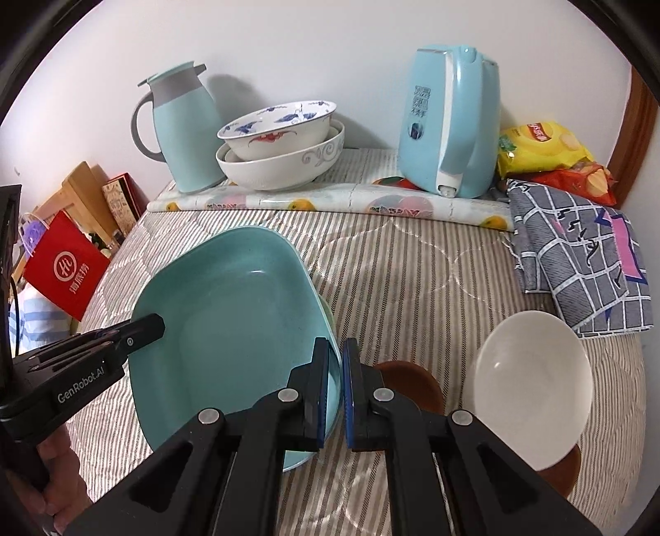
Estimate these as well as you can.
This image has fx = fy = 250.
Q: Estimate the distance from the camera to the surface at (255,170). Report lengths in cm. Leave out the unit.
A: 27.6
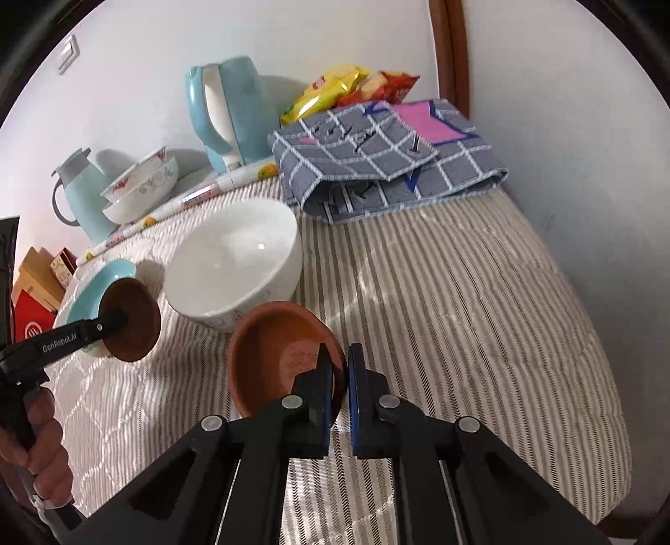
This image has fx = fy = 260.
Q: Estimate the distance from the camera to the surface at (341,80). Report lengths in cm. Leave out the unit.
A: 31.7
